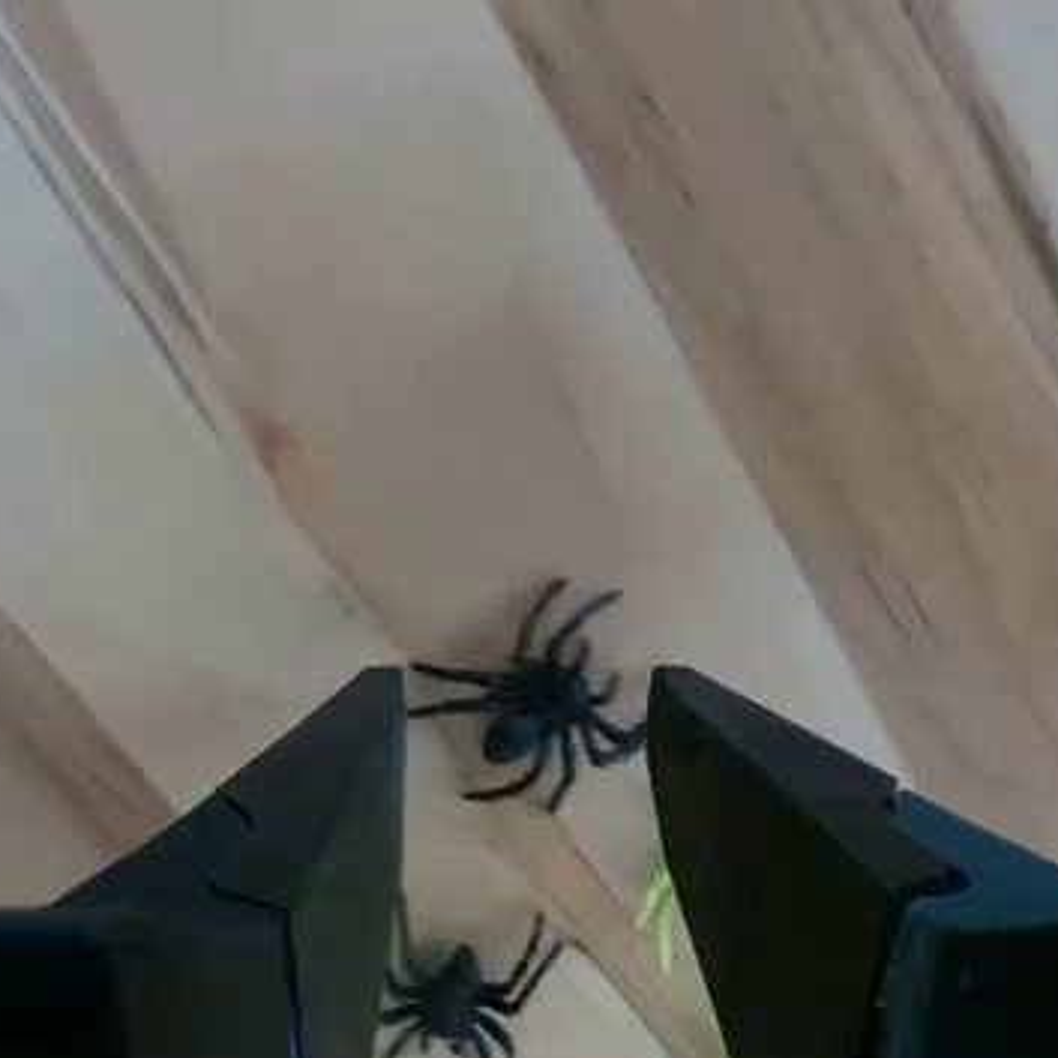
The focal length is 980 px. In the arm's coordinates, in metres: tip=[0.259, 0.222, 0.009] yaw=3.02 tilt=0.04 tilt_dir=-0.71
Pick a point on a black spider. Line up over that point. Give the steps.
Black spider: at (540, 702)
Going straight down, the gripper lands at: (536, 635)
Offset right in the picture ≈ 0.000 m
Offset up in the picture ≈ -0.009 m
Picture right, in the arm's axes = (cos(yaw), sin(yaw)) = (cos(3.02), sin(3.02)) = (-0.993, 0.121)
Picture up, in the arm's axes = (-sin(yaw), cos(yaw)) = (-0.121, -0.993)
Move = offset right × picture right + offset up × picture up = 0.000 × (-0.993, 0.121) + (-0.009) × (-0.121, -0.993) = (0.001, 0.009) m
New position = tip + move = (0.259, 0.222) + (0.001, 0.009) = (0.260, 0.231) m
Length of the move = √(0.001² + 0.009²) = 0.009 m
Lined up before the move (within 0.02 m)? 0.009 < 0.02, so yes
